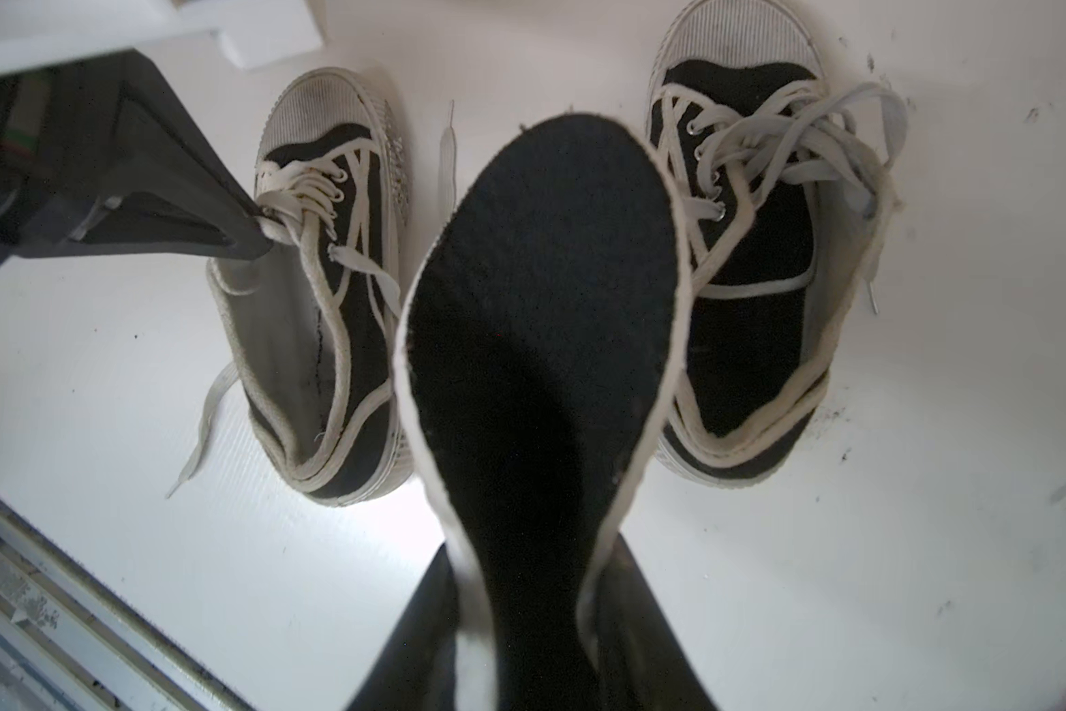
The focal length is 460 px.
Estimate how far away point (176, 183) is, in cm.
17.3
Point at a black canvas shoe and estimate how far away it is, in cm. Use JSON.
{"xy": [789, 145], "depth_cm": 19.9}
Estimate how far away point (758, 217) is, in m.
0.224
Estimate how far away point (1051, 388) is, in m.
0.230
